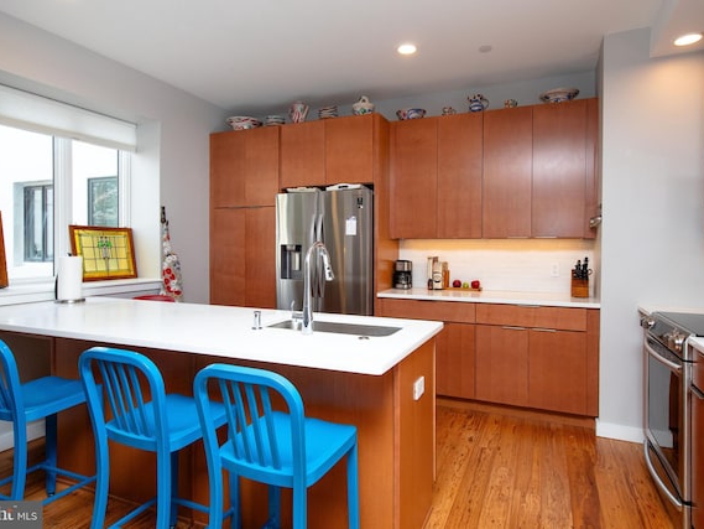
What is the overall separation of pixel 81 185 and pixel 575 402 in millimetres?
4018

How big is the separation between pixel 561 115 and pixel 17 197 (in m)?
3.91

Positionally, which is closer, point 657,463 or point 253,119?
point 657,463

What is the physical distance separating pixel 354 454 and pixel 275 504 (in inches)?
17.3

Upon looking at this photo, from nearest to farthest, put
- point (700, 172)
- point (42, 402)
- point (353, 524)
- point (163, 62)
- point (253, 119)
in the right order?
point (353, 524)
point (42, 402)
point (700, 172)
point (163, 62)
point (253, 119)

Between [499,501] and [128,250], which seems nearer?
[499,501]

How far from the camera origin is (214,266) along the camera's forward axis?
4.38 m

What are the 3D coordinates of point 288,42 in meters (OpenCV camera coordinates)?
(-0.43, -1.50, 3.06)

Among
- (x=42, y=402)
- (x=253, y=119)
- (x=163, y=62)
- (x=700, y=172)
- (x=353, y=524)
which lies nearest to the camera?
(x=353, y=524)

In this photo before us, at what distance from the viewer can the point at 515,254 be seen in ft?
12.6

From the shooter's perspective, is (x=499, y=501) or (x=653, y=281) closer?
(x=499, y=501)

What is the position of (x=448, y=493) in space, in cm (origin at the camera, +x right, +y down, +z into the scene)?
(49, 117, 229)

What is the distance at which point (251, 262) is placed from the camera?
13.9 ft

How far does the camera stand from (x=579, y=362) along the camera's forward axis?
308 cm

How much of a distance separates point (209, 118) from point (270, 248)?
55.4 inches

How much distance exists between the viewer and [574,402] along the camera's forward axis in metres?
3.10

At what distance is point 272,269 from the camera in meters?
4.14

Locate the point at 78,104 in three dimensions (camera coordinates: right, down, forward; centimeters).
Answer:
(-199, -116, 328)

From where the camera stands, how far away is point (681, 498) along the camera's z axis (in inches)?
75.0

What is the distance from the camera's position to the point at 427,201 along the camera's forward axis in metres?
3.81

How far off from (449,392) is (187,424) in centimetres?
230

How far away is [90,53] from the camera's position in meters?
3.17

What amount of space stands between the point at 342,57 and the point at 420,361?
7.80ft
